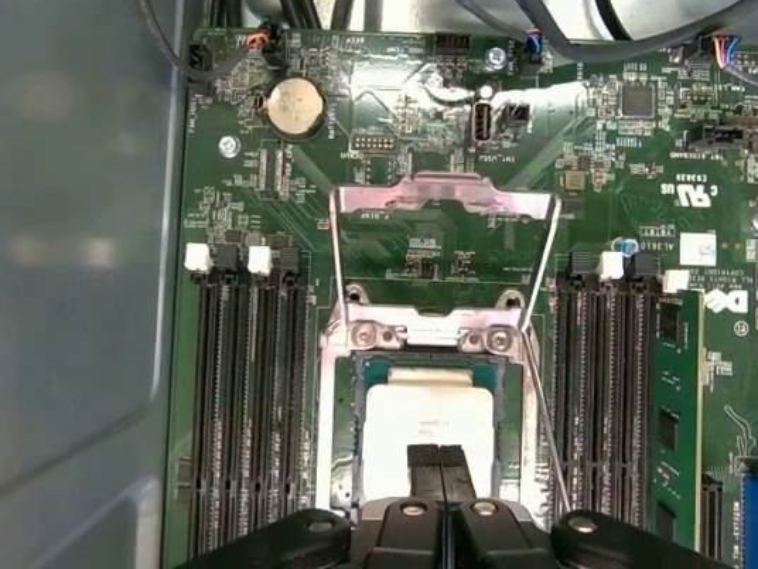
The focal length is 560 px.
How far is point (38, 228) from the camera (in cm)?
12.6
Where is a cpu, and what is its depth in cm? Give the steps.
Pixel: (429, 406)
Edges: (362, 442), (494, 442)
Span in the image = 494 - 362 = 132 px
Actual span ≈ 4.4 cm
Distance from the camera = focal length · actual span / span in the image = 560 · 4.4 / 132 = 18.7 cm
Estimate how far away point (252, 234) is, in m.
0.198
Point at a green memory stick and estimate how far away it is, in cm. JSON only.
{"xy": [676, 414], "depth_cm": 17.5}
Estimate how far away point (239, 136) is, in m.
0.201
